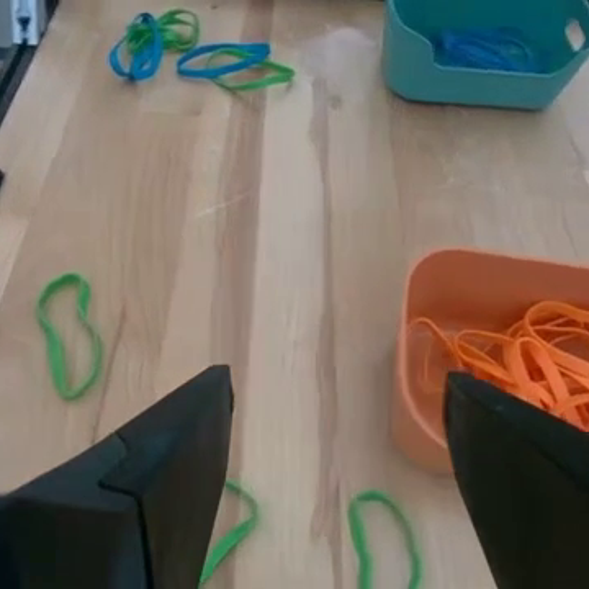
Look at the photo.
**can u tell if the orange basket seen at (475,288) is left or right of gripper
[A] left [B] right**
B

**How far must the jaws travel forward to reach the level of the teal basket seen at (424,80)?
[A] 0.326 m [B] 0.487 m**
A

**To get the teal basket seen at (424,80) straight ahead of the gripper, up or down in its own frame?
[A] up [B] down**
A

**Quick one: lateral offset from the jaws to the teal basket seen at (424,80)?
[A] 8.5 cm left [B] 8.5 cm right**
B

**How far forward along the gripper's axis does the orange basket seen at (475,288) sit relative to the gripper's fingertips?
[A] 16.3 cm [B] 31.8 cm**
A

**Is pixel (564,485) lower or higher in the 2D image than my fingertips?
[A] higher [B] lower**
B

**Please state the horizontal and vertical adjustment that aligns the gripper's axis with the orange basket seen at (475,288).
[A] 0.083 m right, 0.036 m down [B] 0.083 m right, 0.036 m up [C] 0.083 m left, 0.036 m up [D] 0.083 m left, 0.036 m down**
A

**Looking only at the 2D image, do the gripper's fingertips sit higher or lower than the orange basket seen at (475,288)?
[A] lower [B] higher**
A

